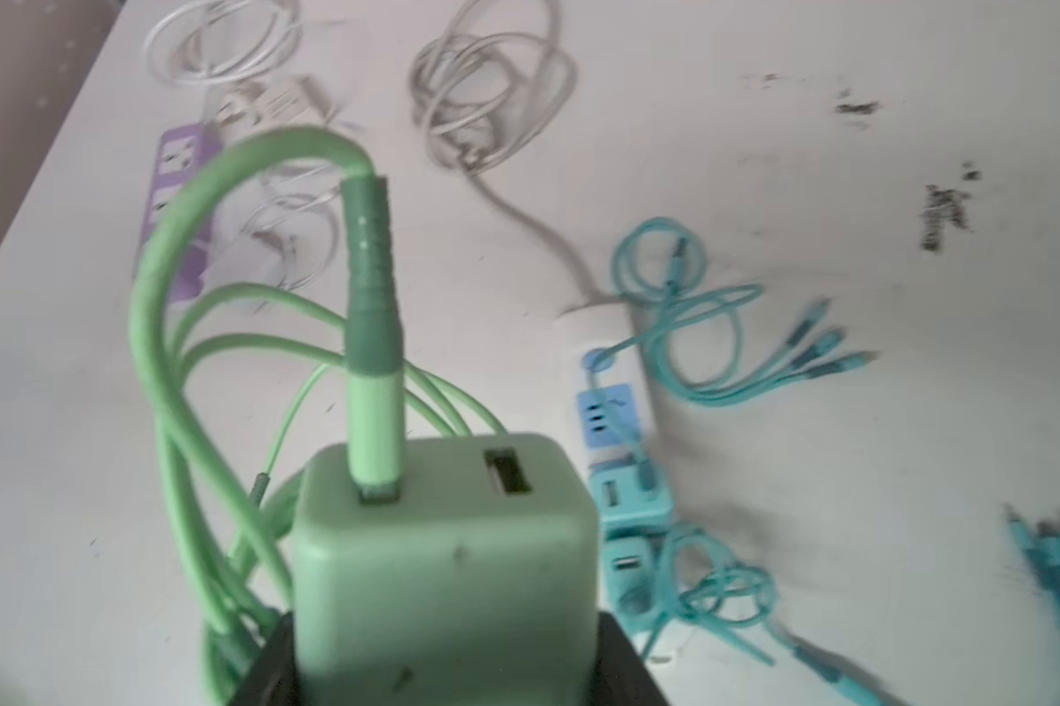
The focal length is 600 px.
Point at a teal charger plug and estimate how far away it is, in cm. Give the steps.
Location: (448, 607)
Edges: (295, 639), (596, 627)
Size in the image = √((596 - 295)² + (639 - 627)²) = 301 px
Physical size ≈ 3.9 cm
Depth = focal length · physical size / size in the image = 600 · 3.9 / 301 = 7.8 cm
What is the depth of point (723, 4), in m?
0.49
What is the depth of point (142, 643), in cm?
42.8
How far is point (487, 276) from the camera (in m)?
0.46
